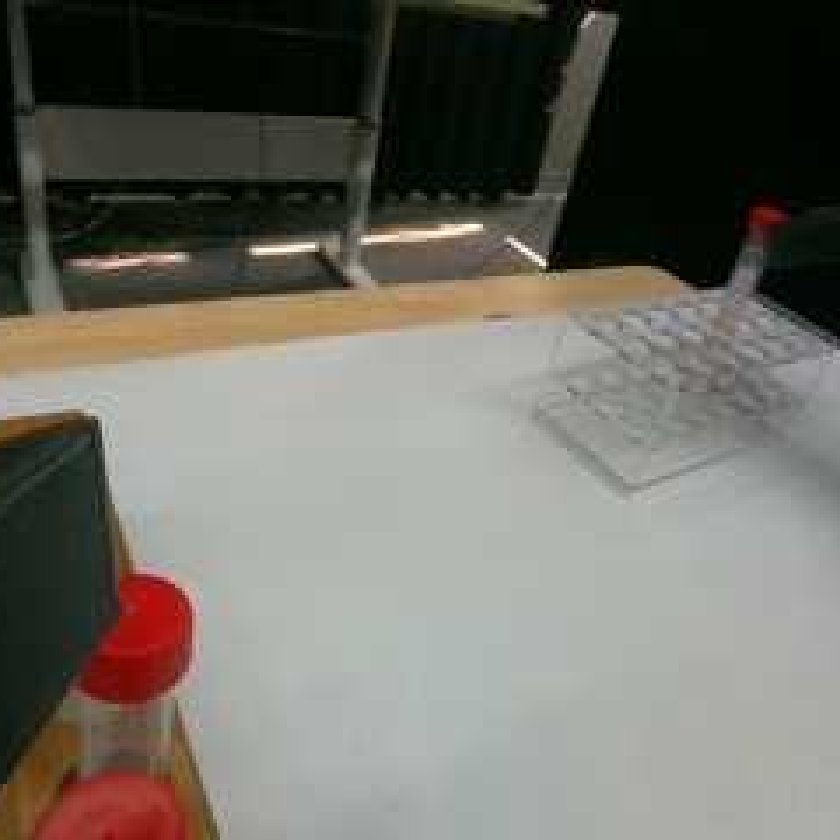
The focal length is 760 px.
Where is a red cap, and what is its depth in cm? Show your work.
Location: (120, 796)
Edge pixels: (50, 805), (180, 805)
Apparent size = 180 - 50 = 130 px
Physical size: about 2.5 cm
Distance from the camera = focal length * physical size / apparent size = 760 * 2.5 / 130 = 14.6 cm
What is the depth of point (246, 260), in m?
1.983
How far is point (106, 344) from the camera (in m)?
0.470
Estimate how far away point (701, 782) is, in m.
0.274
